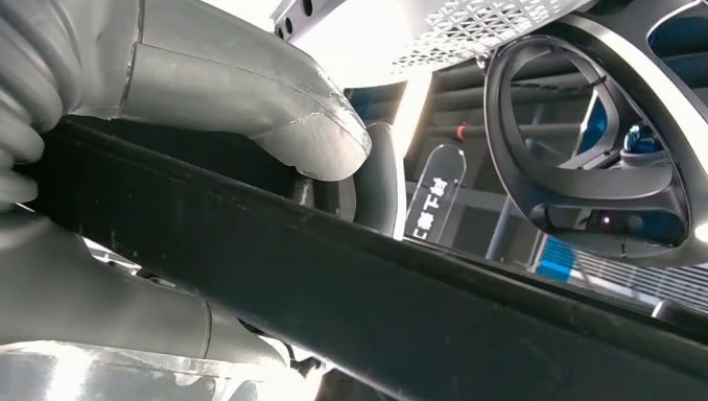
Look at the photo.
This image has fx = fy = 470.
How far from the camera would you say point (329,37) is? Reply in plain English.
The camera is 24.5 cm from point (329,37).

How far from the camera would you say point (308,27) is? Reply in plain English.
The camera is 24.0 cm from point (308,27).

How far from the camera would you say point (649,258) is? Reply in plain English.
The camera is 31.2 cm from point (649,258).

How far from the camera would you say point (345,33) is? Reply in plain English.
The camera is 24.0 cm from point (345,33).

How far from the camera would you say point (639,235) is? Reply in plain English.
The camera is 31.3 cm from point (639,235).

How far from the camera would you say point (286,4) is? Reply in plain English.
The camera is 24.7 cm from point (286,4).

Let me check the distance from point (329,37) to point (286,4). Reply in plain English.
About 2.9 cm apart.

